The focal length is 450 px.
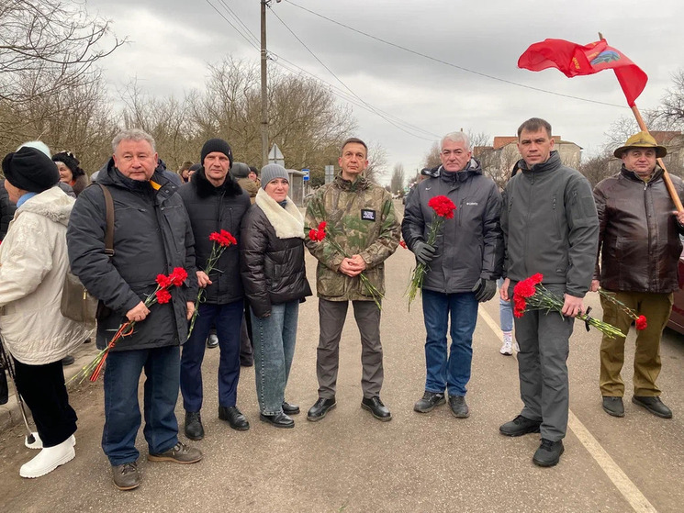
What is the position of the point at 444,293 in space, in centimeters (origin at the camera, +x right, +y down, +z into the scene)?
(87, 31, 381)

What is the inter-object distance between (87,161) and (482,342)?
30.6 ft

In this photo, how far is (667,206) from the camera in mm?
3808

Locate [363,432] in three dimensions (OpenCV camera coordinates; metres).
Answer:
(0.17, 1.40, 3.56)

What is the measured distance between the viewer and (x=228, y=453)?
3267 mm

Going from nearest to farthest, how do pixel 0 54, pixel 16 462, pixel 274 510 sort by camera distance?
pixel 274 510, pixel 16 462, pixel 0 54

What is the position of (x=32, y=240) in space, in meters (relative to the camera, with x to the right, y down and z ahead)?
(-1.91, -0.10, 2.77)

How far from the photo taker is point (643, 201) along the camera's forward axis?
3837 mm

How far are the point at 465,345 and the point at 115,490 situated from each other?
9.19ft

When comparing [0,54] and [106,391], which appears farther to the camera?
[0,54]

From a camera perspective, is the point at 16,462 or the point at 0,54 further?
the point at 0,54

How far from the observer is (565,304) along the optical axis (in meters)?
3.17

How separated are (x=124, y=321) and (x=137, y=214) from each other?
68cm

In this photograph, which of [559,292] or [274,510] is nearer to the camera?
[274,510]

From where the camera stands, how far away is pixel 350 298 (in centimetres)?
379

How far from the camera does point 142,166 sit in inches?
113

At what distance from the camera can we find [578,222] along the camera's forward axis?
3.14 meters

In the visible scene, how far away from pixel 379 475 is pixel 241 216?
7.16ft

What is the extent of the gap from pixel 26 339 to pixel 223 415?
1.58 metres

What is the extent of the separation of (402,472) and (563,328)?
154 centimetres

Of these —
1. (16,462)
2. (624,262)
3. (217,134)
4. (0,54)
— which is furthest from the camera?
(217,134)

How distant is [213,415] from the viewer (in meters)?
3.87

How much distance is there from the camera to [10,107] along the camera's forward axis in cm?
626
